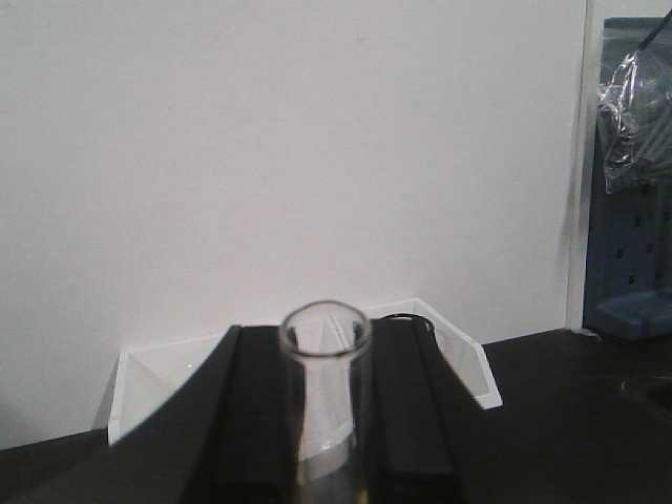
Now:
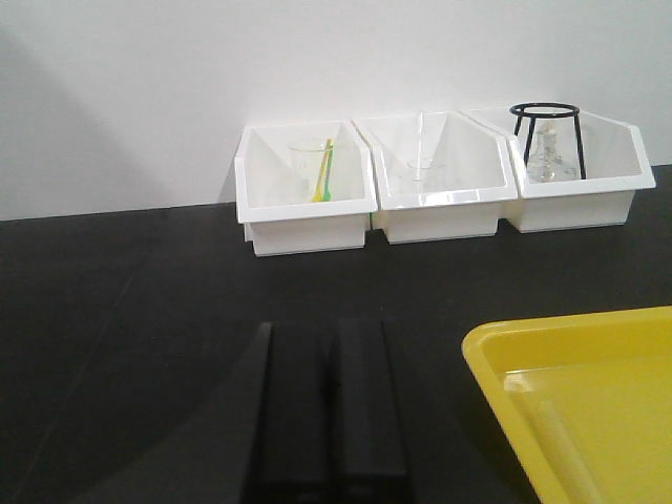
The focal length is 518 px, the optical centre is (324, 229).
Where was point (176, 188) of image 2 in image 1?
[45, 420]
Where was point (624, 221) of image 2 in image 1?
hidden
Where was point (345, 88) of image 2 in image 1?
[224, 305]
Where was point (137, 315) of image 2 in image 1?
out of view
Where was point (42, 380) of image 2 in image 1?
out of view
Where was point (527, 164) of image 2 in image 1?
hidden
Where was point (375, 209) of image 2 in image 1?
hidden
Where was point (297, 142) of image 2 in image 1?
[178, 360]
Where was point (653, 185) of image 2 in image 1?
[500, 403]
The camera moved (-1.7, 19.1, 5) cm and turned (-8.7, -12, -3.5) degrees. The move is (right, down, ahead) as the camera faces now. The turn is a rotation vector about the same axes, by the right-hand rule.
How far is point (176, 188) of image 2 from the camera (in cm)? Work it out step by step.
Same point in image 1: (45, 420)
Lens distortion: small
With the camera's turn undone = (45, 420) rotated by (8.7, 12, 3.5) degrees = (173, 311)
Parallax in y = 311 - 188 = 123 px
Pixels from centre = 311 - 229 = 82 px
Depth = (focal length * move down - pixels from centre * move ahead) / parallax = (518 * 19.1 - 82 * 5) / 123 = (9893.8 - 410) / 123 = 9483.8 / 123 = 77.1 cm
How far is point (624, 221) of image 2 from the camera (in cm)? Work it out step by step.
Same point in image 1: hidden, so can't triangulate
Estimated depth: about 62.8 cm
